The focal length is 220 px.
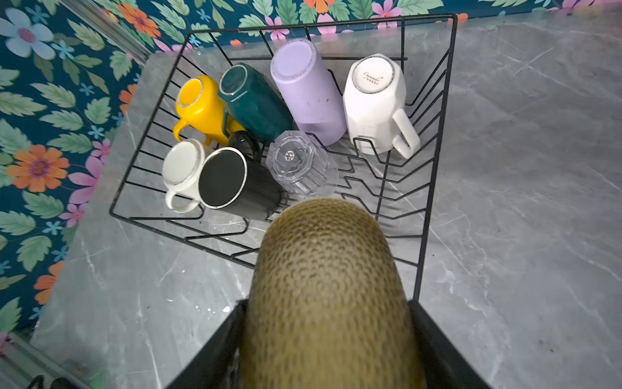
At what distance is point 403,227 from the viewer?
32.2cm

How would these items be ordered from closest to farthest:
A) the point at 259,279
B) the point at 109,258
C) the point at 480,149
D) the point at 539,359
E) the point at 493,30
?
the point at 259,279 → the point at 539,359 → the point at 480,149 → the point at 493,30 → the point at 109,258

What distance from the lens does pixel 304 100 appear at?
0.271m

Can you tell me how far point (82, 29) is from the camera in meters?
0.563

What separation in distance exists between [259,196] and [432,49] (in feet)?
1.242

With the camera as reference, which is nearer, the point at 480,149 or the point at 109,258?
the point at 480,149

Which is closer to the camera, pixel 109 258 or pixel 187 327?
pixel 187 327

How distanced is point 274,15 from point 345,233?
1.795 feet

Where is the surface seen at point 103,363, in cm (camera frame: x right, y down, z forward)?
(-41.8, 30.9, 41.0)

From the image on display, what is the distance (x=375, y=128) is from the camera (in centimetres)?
26.9

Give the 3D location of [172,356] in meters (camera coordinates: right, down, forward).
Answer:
(-0.263, 0.271, 0.373)

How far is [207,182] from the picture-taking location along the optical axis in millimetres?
290

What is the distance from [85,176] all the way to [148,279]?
0.404 m

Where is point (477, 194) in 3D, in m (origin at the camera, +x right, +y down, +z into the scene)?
(0.213, 0.009, 0.306)

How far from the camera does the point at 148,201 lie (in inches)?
19.20

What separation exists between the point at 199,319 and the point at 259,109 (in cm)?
34.9

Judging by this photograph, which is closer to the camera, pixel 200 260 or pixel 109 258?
pixel 200 260

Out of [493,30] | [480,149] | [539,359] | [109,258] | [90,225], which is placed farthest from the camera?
[90,225]

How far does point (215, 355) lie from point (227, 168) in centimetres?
25.4

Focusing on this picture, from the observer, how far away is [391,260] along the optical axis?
0.290 feet

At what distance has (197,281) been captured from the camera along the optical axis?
15.67 inches

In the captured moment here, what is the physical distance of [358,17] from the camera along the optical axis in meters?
0.440

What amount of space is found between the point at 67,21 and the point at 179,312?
28.22 inches
